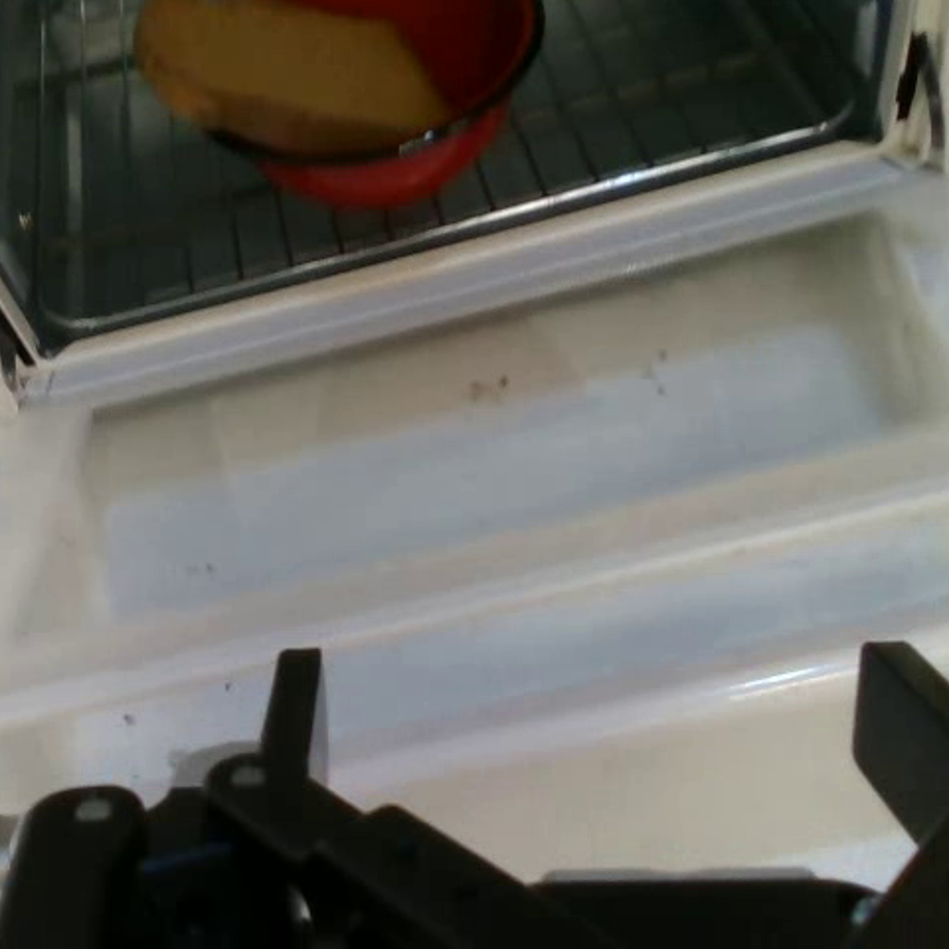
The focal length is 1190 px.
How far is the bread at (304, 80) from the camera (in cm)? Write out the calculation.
True span ≈ 13.6 cm
Edge pixels: (134, 49), (447, 107)
Span in pixels = √((447 − 134)² + (107 − 49)²) = 318 px
Depth = focal length × true span ÷ span in pixels = 1190 × 13.6 ÷ 318 = 50.9 cm
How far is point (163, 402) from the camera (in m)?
0.572
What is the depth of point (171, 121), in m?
0.649
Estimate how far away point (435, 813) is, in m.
0.424
